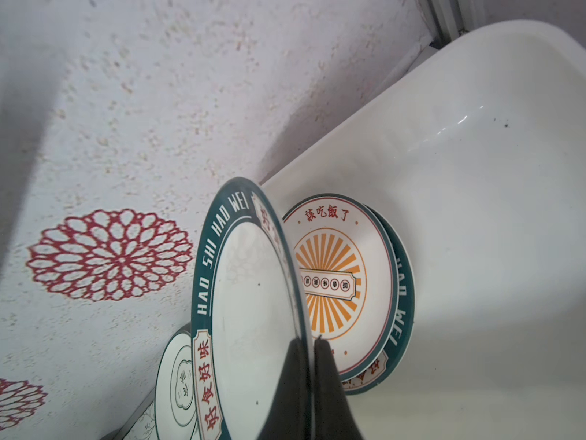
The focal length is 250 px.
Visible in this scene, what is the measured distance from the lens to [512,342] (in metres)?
0.166

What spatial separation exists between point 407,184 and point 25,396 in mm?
675

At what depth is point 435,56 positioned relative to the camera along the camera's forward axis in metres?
0.179

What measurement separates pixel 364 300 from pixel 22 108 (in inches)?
12.78

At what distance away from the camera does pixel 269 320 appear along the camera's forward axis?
0.505 feet

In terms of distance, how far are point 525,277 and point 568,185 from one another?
68 millimetres

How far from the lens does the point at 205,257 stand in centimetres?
20.9

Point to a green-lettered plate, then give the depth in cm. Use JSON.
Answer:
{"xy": [251, 305], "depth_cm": 17.1}

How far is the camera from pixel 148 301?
0.423m

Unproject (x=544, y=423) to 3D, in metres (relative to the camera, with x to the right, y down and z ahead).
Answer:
(0.164, 0.123, 0.150)

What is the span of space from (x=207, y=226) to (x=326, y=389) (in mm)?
157

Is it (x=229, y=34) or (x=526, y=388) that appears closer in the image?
(x=526, y=388)

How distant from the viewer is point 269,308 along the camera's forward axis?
0.153 meters

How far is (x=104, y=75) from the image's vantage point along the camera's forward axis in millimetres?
213

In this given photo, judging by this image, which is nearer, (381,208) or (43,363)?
(381,208)

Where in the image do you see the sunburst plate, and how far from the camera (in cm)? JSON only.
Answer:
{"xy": [337, 281], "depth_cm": 26.3}

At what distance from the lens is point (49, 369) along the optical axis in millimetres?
434

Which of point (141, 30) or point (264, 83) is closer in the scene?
point (141, 30)

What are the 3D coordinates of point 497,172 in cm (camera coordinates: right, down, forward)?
(17.1, -3.7, 19.1)
